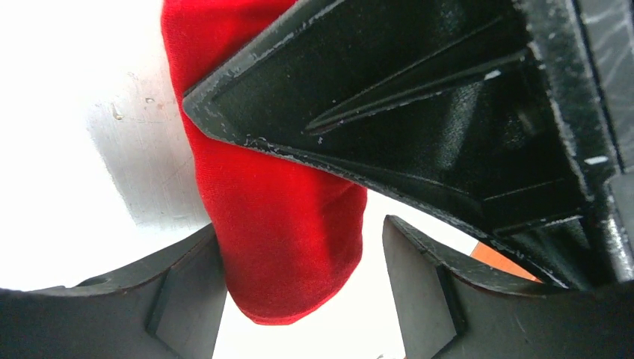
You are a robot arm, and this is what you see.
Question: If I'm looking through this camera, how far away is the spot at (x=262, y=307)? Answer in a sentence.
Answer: The camera sees the spot at (x=262, y=307) at a depth of 117 mm.

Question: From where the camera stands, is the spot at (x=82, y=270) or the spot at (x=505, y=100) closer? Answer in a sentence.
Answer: Measured from the camera, the closer of the spot at (x=82, y=270) and the spot at (x=505, y=100) is the spot at (x=505, y=100).

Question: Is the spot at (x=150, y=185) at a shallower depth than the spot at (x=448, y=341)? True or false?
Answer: False.

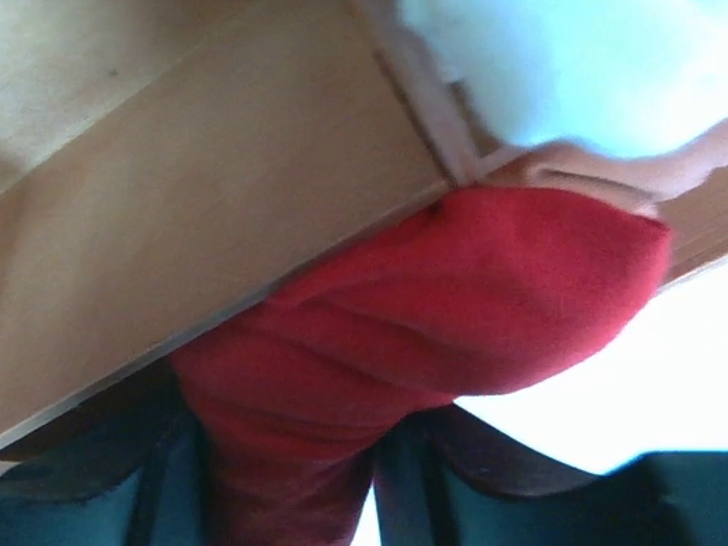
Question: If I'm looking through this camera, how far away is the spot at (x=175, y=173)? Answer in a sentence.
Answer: The camera sees the spot at (x=175, y=173) at a depth of 93 mm.

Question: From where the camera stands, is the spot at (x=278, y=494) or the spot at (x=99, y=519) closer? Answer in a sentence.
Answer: Measured from the camera, the closer of the spot at (x=278, y=494) and the spot at (x=99, y=519) is the spot at (x=99, y=519).

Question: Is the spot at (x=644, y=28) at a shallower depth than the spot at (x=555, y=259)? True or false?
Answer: True.

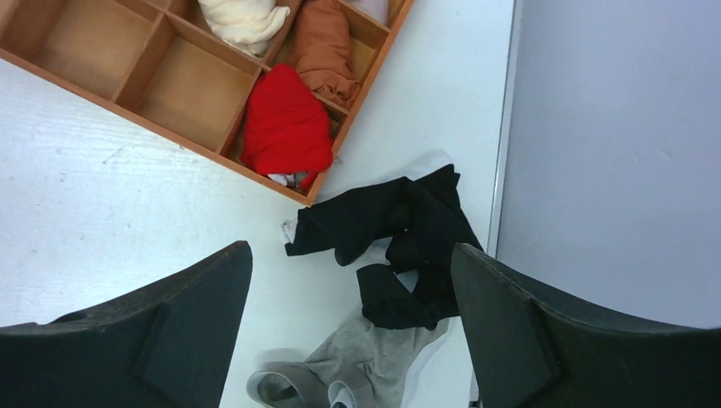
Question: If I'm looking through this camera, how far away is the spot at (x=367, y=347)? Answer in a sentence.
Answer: The camera sees the spot at (x=367, y=347) at a depth of 345 mm.

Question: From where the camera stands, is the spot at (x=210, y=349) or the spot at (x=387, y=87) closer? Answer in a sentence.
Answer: Measured from the camera, the closer of the spot at (x=210, y=349) and the spot at (x=387, y=87) is the spot at (x=210, y=349).

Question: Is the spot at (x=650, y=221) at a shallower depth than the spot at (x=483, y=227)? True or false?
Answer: True.

